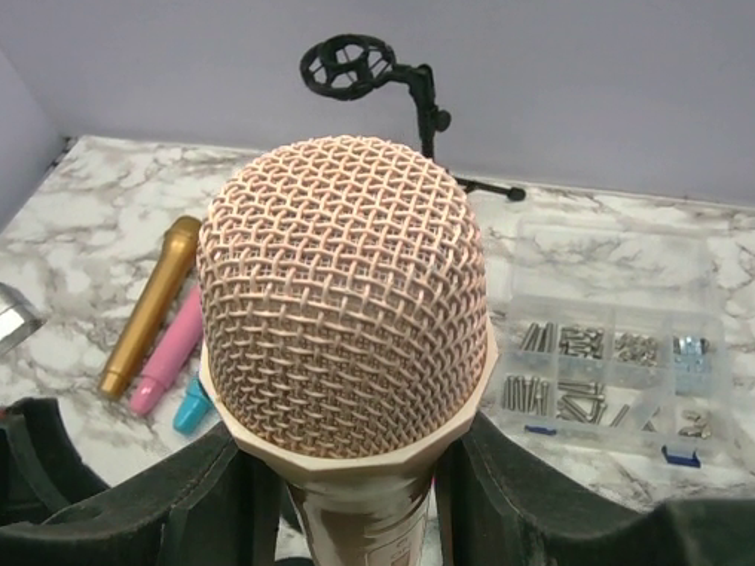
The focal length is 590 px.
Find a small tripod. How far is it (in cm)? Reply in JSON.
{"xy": [361, 60], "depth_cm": 57.4}
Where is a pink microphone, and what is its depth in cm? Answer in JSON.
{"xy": [183, 334], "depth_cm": 61.7}
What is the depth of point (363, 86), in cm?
56.8
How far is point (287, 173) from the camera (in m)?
0.082
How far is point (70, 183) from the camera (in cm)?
82.7
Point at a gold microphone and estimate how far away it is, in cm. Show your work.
Position in the image: (177, 257)
Edges: (111, 396), (193, 218)
Size in the image = sqrt((193 - 111)^2 + (396 - 218)^2) = 196 px
Real size: about 22.9 cm
Depth = focal length * real size / size in the image = 590 * 22.9 / 196 = 68.9 cm
